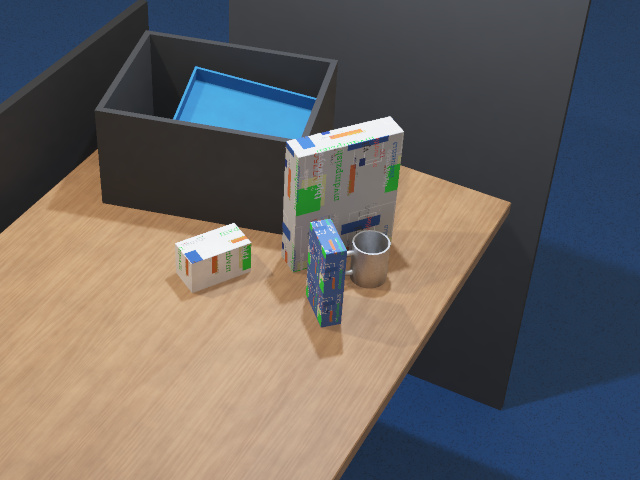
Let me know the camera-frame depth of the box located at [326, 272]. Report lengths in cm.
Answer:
about 208 cm
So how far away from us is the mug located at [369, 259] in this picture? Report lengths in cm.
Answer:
about 220 cm
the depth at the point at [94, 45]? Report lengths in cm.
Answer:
about 249 cm
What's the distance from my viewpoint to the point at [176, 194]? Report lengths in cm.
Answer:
about 234 cm
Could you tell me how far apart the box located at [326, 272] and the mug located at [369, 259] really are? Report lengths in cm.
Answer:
about 15 cm
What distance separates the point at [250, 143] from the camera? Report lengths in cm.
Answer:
about 223 cm
